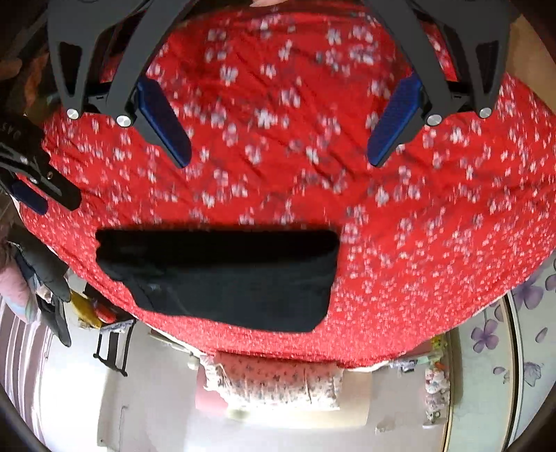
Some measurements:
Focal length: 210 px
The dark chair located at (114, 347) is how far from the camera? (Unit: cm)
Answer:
The depth is 126.9 cm.
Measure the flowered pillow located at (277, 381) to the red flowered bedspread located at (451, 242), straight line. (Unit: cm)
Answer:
Around 111.8 cm, point to point.
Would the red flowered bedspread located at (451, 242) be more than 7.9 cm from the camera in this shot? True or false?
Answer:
true
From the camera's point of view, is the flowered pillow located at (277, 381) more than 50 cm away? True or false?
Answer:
true
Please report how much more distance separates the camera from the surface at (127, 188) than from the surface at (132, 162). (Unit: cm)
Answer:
Looks like 2.7 cm.
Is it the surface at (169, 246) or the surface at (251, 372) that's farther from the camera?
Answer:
It's the surface at (251, 372).
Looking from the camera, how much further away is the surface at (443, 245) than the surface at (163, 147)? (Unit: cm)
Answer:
9.0 cm.
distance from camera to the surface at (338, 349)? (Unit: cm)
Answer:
About 73.9 cm.
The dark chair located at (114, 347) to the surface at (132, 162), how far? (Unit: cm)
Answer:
Roughly 213.7 cm.
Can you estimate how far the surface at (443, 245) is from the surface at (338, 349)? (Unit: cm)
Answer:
It's about 75.0 cm.
